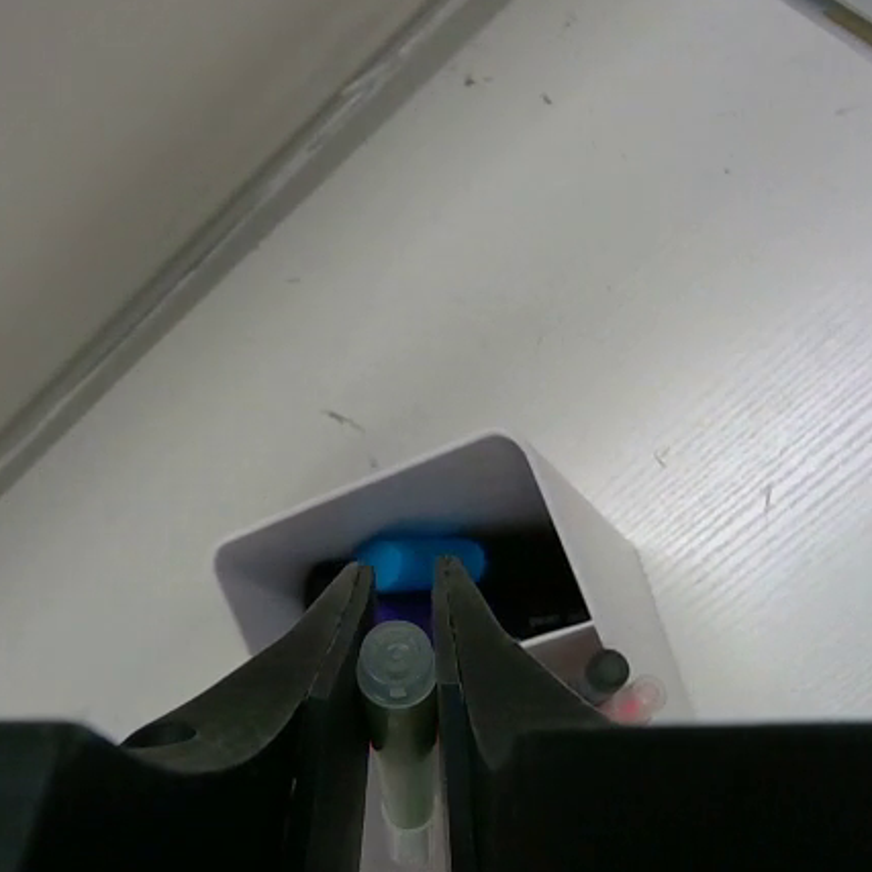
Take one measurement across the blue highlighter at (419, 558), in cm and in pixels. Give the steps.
Actual span ≈ 1.6 cm
Opposite edges: (418, 536), (421, 591)
Span in pixels = sqrt((421 - 418)^2 + (591 - 536)^2) = 55 px
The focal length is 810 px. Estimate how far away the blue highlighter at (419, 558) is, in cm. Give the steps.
Depth = focal length * actual span / span in pixels = 810 * 1.6 / 55 = 23.6 cm
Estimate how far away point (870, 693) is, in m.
0.263
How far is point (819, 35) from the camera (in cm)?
32.3
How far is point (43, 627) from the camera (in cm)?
42.6
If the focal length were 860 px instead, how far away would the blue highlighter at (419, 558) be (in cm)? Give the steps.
Depth = focal length * actual span / span in pixels = 860 * 1.6 / 55 = 25.0 cm
